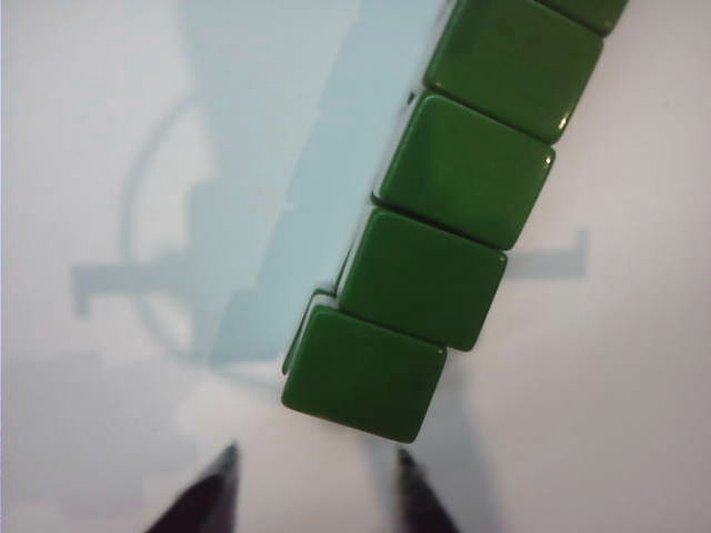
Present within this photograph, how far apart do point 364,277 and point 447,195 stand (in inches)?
1.32

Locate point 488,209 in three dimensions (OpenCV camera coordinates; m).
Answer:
(0.036, -0.017, 0.147)

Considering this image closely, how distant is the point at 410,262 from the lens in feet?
0.485

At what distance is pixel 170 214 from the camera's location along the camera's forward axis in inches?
7.23

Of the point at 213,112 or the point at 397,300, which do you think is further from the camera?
the point at 213,112

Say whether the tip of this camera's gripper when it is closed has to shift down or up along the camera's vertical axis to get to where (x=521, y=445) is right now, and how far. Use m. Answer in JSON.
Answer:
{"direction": "down", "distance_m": 0.035}

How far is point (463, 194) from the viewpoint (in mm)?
145

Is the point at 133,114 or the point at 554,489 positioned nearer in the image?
the point at 133,114

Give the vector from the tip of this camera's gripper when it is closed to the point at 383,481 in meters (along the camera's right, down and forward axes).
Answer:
(0.017, 0.049, 0.111)

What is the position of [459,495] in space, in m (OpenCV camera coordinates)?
(0.039, 0.094, 0.209)

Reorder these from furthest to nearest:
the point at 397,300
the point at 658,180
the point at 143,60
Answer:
the point at 658,180
the point at 143,60
the point at 397,300

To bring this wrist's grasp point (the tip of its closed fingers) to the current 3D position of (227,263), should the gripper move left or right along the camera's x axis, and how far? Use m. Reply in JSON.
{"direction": "left", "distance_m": 0.042}

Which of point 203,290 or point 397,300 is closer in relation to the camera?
point 397,300

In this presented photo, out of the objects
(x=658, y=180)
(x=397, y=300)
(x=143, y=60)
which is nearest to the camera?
(x=397, y=300)

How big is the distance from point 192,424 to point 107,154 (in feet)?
0.344

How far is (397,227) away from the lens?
14.6 centimetres

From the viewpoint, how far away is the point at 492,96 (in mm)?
142

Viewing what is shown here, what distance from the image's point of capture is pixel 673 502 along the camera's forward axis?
0.218 meters

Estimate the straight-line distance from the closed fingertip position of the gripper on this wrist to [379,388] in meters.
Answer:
0.060

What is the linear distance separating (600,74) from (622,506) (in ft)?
0.583

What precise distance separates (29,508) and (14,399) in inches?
1.77

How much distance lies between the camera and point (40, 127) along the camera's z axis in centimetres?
17.5

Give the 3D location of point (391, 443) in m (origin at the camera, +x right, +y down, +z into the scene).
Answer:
(0.011, 0.071, 0.204)

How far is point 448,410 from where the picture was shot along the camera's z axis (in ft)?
0.668

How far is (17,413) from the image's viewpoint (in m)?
0.190

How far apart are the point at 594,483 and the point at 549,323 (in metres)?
0.073

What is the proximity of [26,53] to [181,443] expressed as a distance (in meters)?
0.150
